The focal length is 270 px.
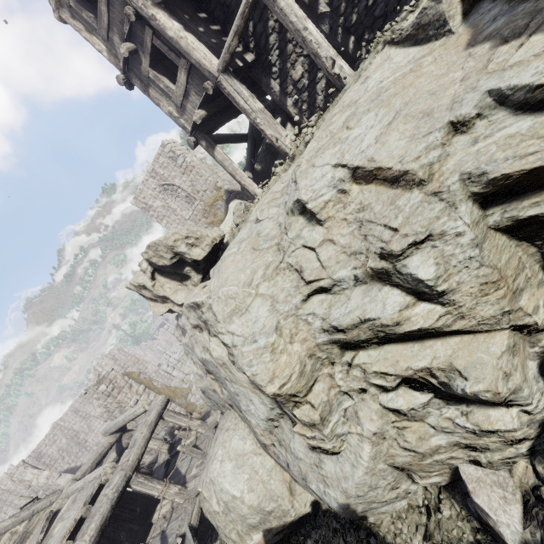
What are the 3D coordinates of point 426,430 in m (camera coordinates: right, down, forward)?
(2.46, 2.53, 4.34)

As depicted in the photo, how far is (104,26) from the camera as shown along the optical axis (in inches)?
326

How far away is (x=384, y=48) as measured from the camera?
4.98 metres

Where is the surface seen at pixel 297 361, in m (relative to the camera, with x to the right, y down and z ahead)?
(0.46, 1.58, 4.78)

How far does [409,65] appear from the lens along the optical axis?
4457 mm

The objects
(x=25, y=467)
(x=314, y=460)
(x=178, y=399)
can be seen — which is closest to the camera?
(x=314, y=460)

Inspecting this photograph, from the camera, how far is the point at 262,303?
5246mm

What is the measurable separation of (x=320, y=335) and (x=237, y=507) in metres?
5.75

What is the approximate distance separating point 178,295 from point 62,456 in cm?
3094

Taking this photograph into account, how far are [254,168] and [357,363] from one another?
28.1 ft

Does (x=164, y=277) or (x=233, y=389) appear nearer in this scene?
(x=233, y=389)

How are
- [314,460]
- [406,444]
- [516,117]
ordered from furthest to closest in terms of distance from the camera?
[314,460] → [406,444] → [516,117]

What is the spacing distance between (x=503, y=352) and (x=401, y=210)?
7.37 feet

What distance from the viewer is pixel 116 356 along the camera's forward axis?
27.0m

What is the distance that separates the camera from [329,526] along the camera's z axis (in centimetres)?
614

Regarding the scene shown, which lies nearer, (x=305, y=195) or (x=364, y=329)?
(x=364, y=329)

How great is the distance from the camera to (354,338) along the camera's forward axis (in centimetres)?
432

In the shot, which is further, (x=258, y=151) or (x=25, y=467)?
(x=25, y=467)

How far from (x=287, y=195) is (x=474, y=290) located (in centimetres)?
365

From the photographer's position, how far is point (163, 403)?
35.4ft

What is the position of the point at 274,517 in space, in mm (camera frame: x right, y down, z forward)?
(51, 5895, 6539)

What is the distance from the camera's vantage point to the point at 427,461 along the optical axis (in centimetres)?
435

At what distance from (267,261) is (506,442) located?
458cm
